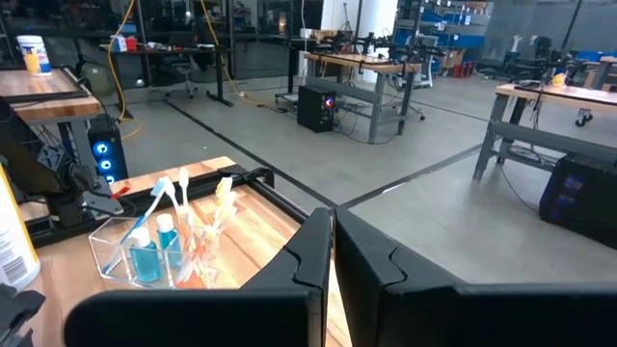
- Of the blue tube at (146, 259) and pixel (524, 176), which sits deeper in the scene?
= pixel (524, 176)
